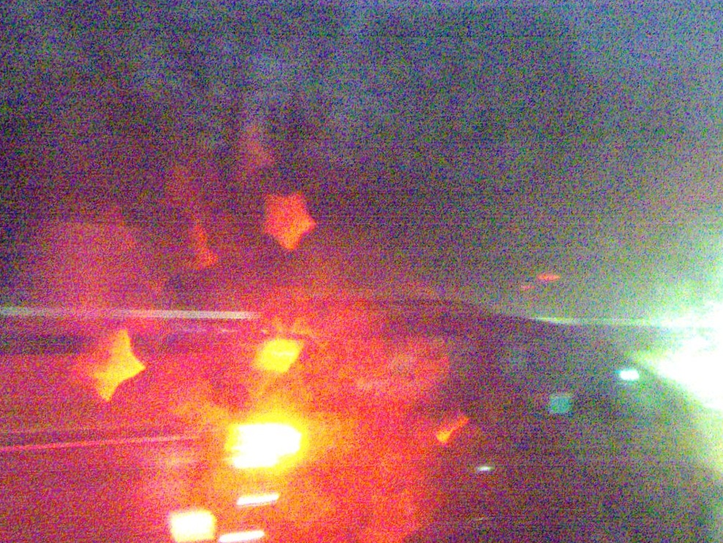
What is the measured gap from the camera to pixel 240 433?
298 centimetres

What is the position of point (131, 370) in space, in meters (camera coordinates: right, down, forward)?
(-0.94, 0.40, 3.14)

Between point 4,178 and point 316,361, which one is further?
point 4,178

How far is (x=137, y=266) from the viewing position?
284cm

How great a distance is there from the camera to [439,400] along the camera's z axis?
11.2 feet

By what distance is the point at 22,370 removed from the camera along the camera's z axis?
3.25 meters

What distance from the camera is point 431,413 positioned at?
338cm

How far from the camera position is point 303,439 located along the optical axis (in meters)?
3.04

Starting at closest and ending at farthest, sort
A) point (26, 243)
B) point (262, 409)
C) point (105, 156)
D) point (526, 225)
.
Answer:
point (262, 409), point (105, 156), point (26, 243), point (526, 225)

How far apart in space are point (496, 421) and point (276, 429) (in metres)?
1.15

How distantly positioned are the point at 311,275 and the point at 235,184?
8.59 meters

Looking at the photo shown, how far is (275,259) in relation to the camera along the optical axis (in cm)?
4049

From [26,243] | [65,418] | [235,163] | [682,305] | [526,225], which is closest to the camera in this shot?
[65,418]

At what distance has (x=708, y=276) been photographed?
5004cm

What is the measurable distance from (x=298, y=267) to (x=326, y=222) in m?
6.73

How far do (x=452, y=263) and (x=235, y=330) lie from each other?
41.5 meters

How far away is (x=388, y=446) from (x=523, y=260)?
45225 mm

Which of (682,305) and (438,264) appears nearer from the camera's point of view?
(438,264)

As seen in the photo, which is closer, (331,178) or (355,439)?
(355,439)

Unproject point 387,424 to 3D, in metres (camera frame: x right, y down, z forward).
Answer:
(0.12, 0.64, 3.14)

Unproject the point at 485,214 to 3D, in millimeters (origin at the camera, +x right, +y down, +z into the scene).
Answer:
(10386, -4565, 59294)

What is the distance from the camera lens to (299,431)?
3.14m

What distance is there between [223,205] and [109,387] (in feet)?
132
